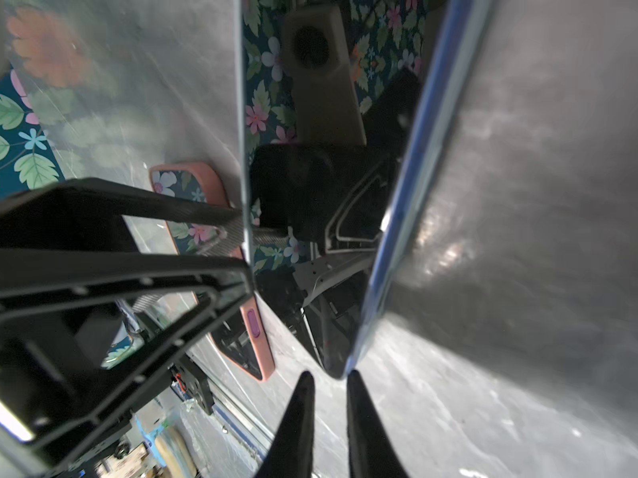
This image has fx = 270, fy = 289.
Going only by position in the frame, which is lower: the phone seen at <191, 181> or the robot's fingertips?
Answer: the robot's fingertips
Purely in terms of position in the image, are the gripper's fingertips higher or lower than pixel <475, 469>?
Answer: higher
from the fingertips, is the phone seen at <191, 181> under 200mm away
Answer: yes
